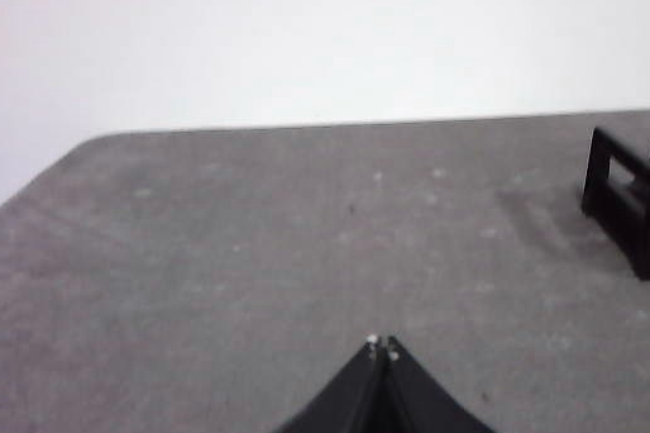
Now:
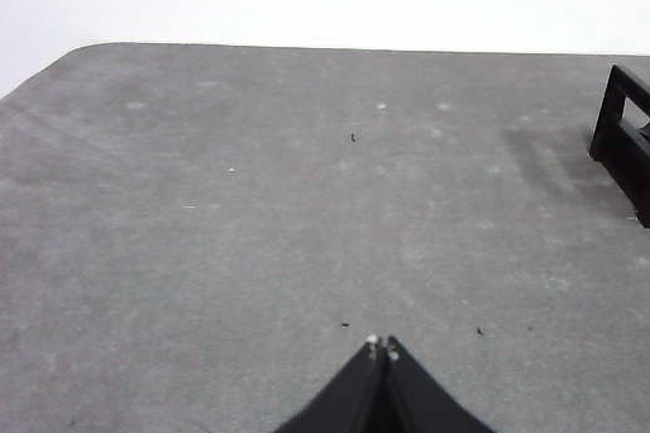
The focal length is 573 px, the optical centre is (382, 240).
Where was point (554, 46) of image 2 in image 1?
[540, 108]
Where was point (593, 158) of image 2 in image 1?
[586, 215]
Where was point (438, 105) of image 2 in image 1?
[432, 172]
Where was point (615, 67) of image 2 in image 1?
[597, 129]
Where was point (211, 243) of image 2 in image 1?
[219, 324]
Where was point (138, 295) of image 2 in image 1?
[149, 381]
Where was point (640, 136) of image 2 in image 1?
[627, 192]
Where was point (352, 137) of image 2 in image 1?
[351, 209]
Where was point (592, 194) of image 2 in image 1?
[587, 250]
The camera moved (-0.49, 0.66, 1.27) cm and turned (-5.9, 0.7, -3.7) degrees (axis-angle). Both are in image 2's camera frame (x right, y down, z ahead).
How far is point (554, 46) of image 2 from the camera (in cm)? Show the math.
Match in image 1: (540, 108)
Lens distortion: small
Without the rotation = (540, 108) rotated by (5.9, -0.7, 3.7) degrees = (547, 55)
Disparity in y = 55 - 46 = 9 px, too small to triangulate
Depth by eye ≈ 75.6 cm
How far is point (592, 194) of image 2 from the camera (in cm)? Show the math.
Match in image 1: (587, 250)
Lens distortion: small
Without the rotation = (587, 250) rotated by (5.9, -0.7, 3.7) degrees = (580, 204)
Disparity in x = 580 - 592 = -12 px
Pixels from centre = 580 - 382 = 198 px
Depth = (focal length × move right - pixels from centre × move ahead) / disparity = (573 × (-0.49) - 198 × 1.27) / (-12) = (-280.77 - 251.46) / (-12) = -532.23 / (-12) = 44.4 cm
